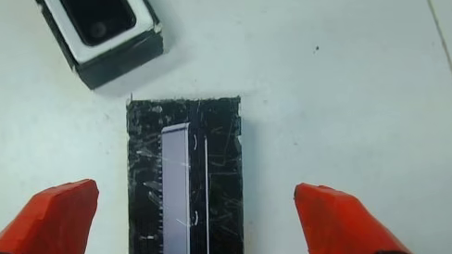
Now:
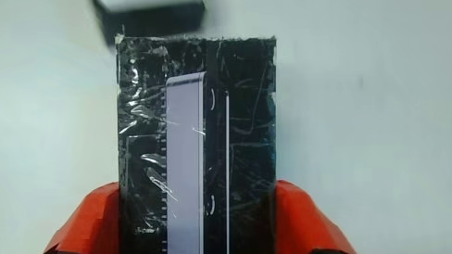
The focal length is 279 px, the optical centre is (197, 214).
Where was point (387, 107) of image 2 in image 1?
[346, 63]
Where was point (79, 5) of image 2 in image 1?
[59, 60]
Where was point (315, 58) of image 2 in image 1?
[267, 40]
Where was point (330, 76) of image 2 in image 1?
[285, 52]
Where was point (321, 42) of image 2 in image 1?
[270, 23]
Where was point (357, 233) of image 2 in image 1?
[343, 185]
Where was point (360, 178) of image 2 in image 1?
[335, 135]
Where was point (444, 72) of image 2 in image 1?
[396, 12]
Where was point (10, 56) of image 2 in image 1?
[20, 119]
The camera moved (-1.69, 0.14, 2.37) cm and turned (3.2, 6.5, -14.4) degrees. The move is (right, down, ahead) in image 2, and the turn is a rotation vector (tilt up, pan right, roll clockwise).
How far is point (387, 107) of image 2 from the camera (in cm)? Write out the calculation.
Match in image 1: (346, 63)
Lens distortion: small
With the camera's turn undone = (346, 63) rotated by (-3.2, -6.5, 14.4) degrees = (333, 124)
Parallax in x = 333 - 387 = -54 px
Pixels from centre = 333 - 197 = 136 px
Depth = (focal length * move right - pixels from centre * move ahead) / parallax = (279 * (-1.69) - 136 * 2.37) / (-54) = (-471.51 - 322.32) / (-54) = -793.83 / (-54) = 14.7 cm
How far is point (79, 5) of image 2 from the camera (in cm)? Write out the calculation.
Match in image 1: (59, 60)
Lens distortion: small
With the camera's turn undone = (59, 60) rotated by (-3.2, -6.5, 14.4) degrees = (66, 38)
Parallax in y = 38 - 5 = 33 px
Pixels from centre = 38 - 214 = -176 px
Depth = (focal length * move down - pixels from centre * move ahead) / parallax = (279 * 0.14 - (-176) * 2.37) / 33 = (39.06 - (-417.12)) / 33 = 456.18 / 33 = 13.8 cm
